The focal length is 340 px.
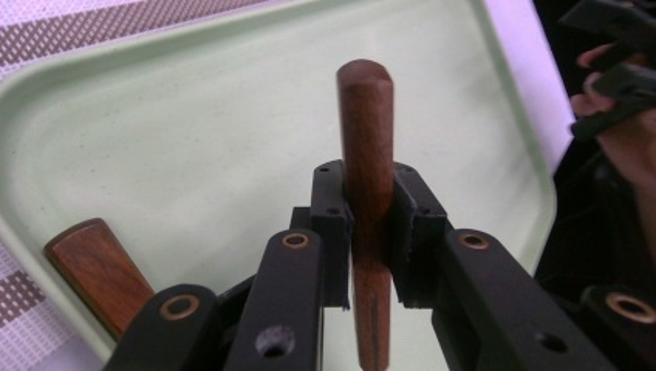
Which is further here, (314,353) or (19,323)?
(19,323)

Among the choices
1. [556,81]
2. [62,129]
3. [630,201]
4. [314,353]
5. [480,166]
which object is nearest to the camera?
[314,353]

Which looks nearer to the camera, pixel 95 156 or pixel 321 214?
pixel 321 214

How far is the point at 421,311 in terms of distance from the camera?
0.214 metres

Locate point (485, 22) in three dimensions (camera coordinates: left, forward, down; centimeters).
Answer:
(-15.2, 32.4, -15.9)

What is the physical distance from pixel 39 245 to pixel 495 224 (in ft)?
0.997

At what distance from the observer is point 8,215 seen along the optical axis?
0.310 feet

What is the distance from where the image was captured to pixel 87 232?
3.98 inches

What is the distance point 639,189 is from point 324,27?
1.171 feet

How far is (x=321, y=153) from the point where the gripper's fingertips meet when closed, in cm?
7.1

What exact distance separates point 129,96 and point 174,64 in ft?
0.076

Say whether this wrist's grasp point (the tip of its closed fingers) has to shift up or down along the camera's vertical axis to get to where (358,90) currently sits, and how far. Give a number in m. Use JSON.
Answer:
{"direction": "up", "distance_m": 0.023}

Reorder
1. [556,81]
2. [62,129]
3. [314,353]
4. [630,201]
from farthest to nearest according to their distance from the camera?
1. [556,81]
2. [630,201]
3. [62,129]
4. [314,353]

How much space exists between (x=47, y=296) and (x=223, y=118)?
0.286ft

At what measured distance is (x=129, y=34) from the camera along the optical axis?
131mm

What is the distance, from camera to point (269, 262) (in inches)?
2.61

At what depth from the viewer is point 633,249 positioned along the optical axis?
14.93 inches

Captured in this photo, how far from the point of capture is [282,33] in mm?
173

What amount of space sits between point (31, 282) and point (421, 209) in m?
0.118

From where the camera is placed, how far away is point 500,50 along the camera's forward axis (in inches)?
12.95

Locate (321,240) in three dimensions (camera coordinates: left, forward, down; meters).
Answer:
(0.002, 0.074, 0.012)

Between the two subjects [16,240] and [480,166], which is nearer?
[16,240]

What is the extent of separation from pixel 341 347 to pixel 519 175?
0.267 metres

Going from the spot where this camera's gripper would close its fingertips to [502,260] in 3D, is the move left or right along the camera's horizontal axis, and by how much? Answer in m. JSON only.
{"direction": "right", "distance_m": 0.025}

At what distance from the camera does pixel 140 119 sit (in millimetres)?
125

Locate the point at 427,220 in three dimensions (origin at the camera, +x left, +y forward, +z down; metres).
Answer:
(-0.023, 0.077, 0.008)

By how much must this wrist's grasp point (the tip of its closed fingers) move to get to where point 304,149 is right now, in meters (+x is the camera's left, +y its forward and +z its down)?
(0.022, 0.061, -0.021)
